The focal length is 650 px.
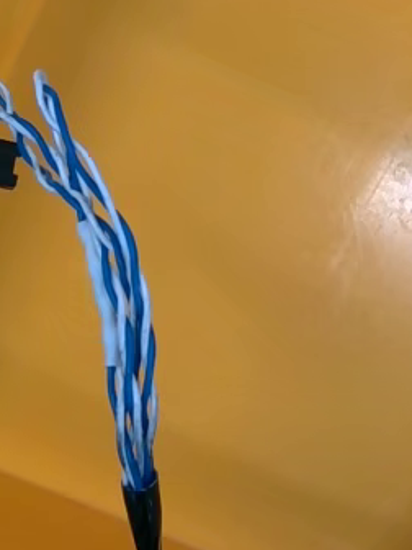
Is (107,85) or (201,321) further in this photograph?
(201,321)

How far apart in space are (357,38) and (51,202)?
13.8cm

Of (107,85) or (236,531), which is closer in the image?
(107,85)

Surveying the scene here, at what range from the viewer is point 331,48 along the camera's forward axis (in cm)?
25.8

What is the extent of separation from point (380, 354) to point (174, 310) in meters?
0.095

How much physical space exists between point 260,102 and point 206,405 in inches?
5.14

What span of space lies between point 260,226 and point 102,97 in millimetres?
83

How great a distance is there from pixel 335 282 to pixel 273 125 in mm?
72

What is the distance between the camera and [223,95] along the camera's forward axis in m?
0.255

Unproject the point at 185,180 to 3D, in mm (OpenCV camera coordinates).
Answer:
(-9, -38, 261)

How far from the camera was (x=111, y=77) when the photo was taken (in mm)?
246

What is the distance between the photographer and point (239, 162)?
263 millimetres

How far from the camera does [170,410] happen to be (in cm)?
28.4

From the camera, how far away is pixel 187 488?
295mm

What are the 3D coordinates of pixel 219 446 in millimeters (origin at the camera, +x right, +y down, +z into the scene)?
(6, 76, 292)

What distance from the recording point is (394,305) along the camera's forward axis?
290 mm

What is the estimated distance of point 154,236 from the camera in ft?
0.866

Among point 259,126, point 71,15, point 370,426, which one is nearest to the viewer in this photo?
point 71,15

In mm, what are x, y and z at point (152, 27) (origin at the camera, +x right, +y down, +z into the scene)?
(-20, -95, 244)

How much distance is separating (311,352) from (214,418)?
51 mm

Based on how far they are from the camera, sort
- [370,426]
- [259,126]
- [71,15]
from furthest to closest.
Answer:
[370,426]
[259,126]
[71,15]

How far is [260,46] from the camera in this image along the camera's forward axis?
9.97 inches

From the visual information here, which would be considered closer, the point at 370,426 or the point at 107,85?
the point at 107,85
